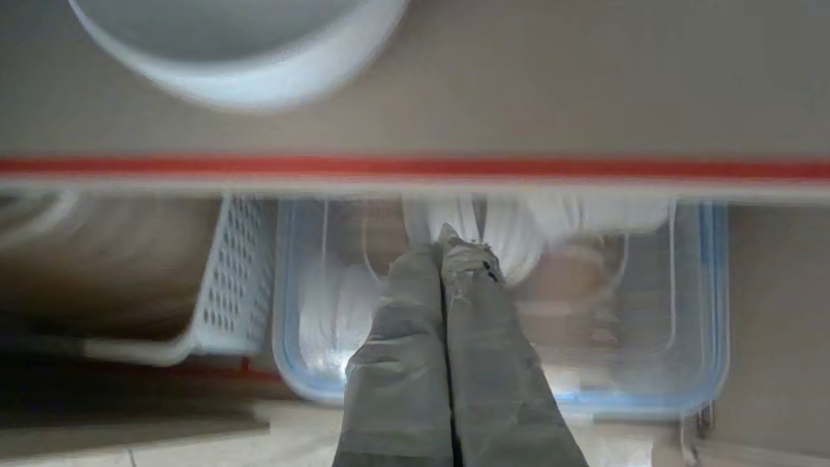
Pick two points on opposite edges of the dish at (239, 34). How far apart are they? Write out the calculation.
Actual size ~ 9.2 cm
Opposite edges: (88, 34), (391, 34)
Apparent size = 391 - 88 = 303 px
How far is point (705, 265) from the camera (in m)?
0.40
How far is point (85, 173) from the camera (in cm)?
24.2
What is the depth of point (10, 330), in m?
0.49
